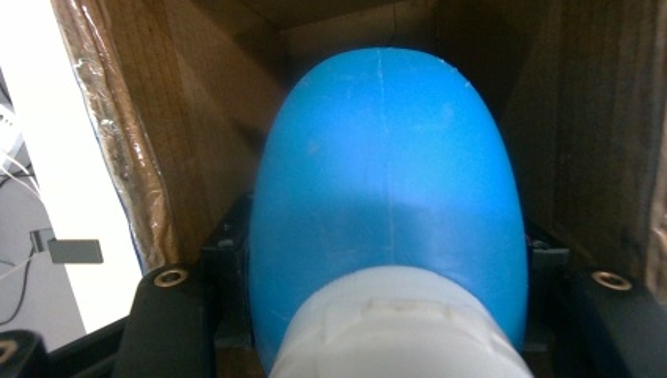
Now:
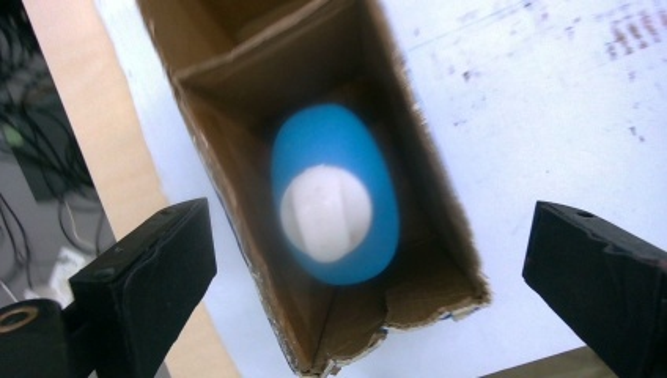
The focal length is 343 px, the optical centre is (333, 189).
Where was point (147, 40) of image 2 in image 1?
out of view
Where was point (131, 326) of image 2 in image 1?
on the gripper
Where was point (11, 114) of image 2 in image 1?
out of view
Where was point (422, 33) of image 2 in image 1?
out of view
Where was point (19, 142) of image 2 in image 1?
out of view
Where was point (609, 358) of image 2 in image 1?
on the gripper
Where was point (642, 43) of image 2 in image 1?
out of view
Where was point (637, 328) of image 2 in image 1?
on the gripper
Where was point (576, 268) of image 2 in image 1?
on the gripper
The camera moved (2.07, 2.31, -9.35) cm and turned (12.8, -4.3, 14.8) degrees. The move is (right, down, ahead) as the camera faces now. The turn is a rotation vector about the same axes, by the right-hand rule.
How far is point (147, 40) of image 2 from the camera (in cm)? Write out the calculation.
In image 1: out of view, so can't triangulate
Depth by eye ≈ 33.6 cm
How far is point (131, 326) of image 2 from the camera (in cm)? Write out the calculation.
In image 1: it moves with the camera, so can't triangulate
Depth by eye ≈ 6.1 cm
